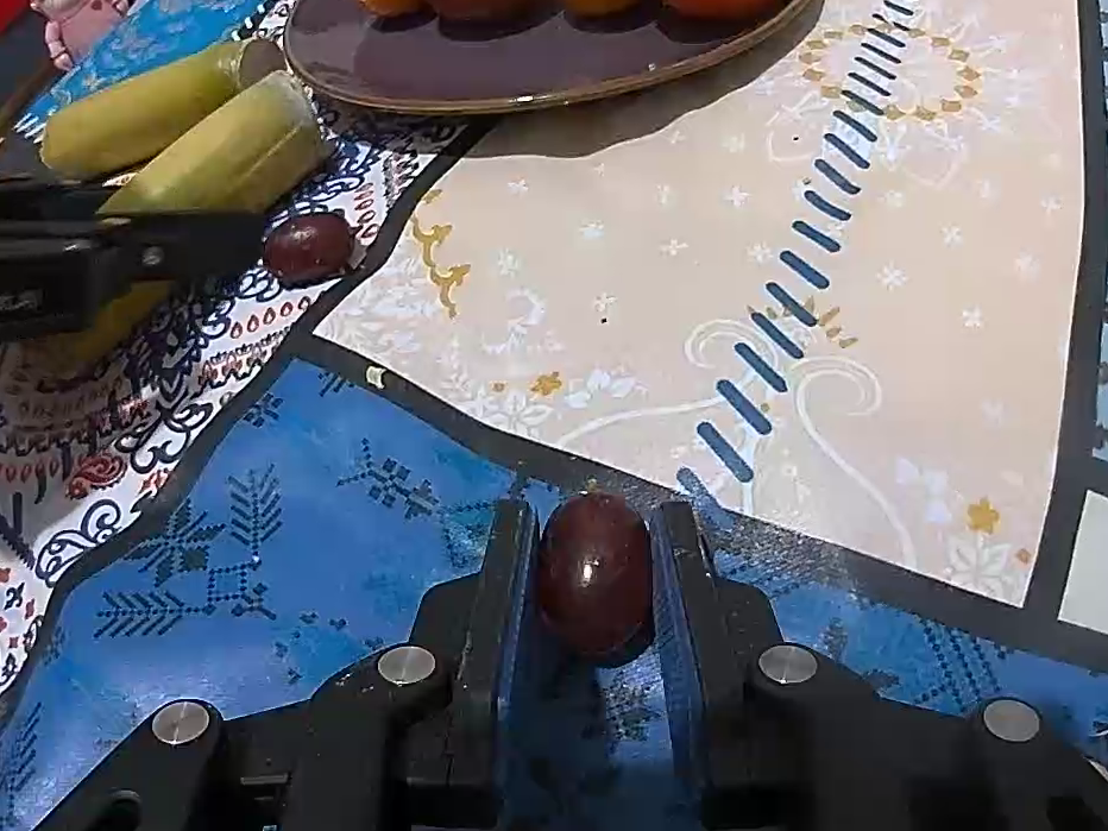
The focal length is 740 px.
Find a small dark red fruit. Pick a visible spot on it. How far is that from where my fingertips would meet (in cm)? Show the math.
Where the fingertips would meet: at (591, 551), depth ≈ 12.9 cm
Small dark red fruit: at (596, 549), depth ≈ 11.4 cm
Forward = object depth − fingertip depth = 11.4 − 12.9 = -1.5 cm
Right of the fingertips ≈ 0.1 cm
Down from the fingertips ≈ -0.5 cm
Straight-line distance = √(forward² + right² + down²) = √((-1.5)² + 0.1² + (-0.5)²) = 1.6 cm
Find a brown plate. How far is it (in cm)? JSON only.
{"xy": [425, 62], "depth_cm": 23.4}
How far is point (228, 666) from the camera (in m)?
0.12
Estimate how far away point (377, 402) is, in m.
0.16
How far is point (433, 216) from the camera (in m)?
0.19
